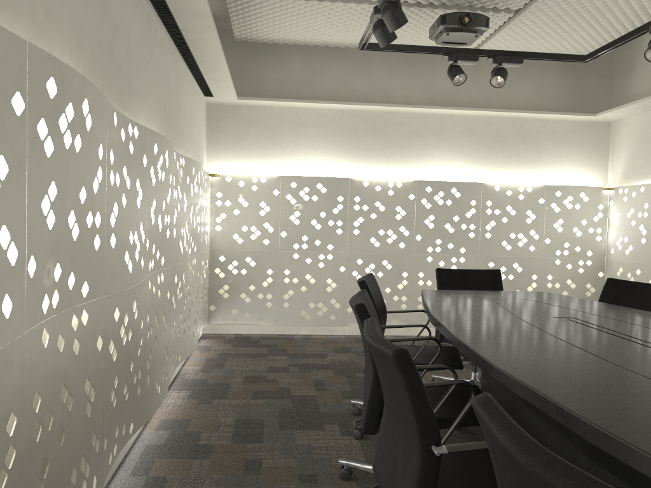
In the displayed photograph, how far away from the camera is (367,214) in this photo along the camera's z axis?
16.2 ft

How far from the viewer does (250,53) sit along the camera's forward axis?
194 inches

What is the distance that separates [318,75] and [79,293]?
3758 mm

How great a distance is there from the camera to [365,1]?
3785 mm

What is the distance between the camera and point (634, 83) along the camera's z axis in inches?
193

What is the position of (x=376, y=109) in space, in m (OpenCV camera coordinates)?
(0.44, -1.18, 4.96)

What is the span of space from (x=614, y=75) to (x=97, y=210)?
5.04 meters

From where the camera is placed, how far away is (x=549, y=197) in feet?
16.7

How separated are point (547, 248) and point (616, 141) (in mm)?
1175

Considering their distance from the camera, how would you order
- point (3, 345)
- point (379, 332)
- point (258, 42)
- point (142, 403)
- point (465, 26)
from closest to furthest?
point (3, 345), point (379, 332), point (142, 403), point (465, 26), point (258, 42)

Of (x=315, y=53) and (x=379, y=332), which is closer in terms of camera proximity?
(x=379, y=332)

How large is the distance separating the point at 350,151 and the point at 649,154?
2.50 meters

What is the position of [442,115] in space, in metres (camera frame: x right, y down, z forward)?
(1.06, -1.16, 5.10)

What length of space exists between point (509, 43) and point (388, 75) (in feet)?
3.48

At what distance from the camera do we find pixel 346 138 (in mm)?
5038

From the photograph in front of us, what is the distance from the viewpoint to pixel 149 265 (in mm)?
2806

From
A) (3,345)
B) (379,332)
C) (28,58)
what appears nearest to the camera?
(3,345)

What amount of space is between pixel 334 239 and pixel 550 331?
302cm

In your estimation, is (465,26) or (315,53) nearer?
(465,26)

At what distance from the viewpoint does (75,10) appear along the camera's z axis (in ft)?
5.60

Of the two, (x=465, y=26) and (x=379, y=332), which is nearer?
(x=379, y=332)

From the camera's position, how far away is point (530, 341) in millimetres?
1834

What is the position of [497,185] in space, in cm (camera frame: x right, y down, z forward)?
(154, -53, 505)
